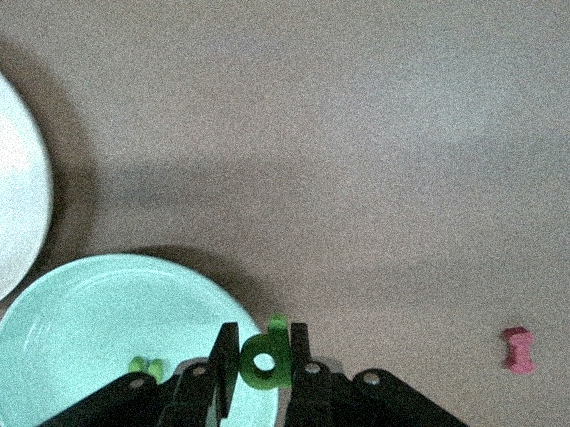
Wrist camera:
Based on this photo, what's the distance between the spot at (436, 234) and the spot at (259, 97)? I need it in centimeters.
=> 15.4 centimeters
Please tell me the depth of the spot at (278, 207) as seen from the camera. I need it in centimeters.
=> 24.0 centimeters
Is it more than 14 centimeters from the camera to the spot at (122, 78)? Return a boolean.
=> true
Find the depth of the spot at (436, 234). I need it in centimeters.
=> 24.1 centimeters
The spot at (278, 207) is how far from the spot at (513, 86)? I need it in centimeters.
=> 17.3 centimeters
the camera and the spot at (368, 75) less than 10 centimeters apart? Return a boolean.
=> false
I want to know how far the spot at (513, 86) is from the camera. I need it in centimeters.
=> 22.2 centimeters
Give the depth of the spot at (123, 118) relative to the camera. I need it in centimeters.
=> 23.1 centimeters
